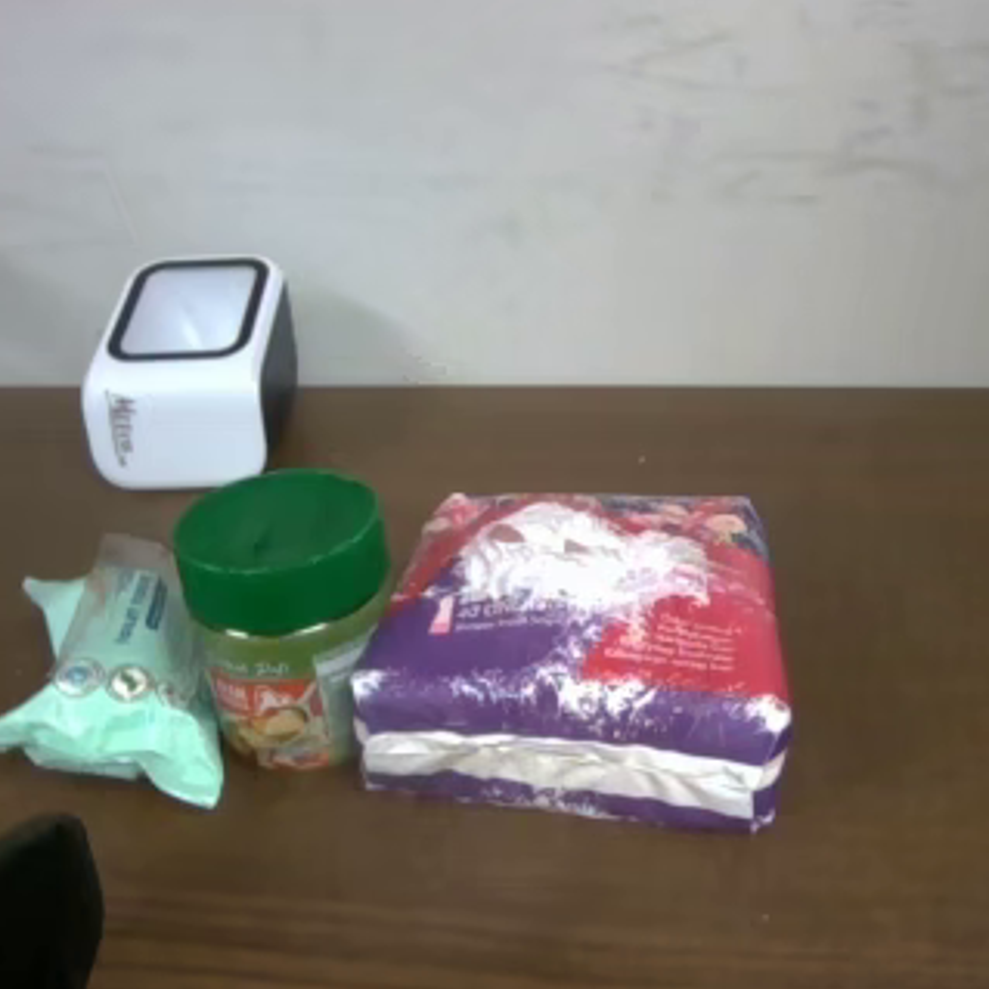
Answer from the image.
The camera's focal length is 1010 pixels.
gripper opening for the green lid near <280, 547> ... 6.1 centimetres
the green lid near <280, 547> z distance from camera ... 31.0 centimetres
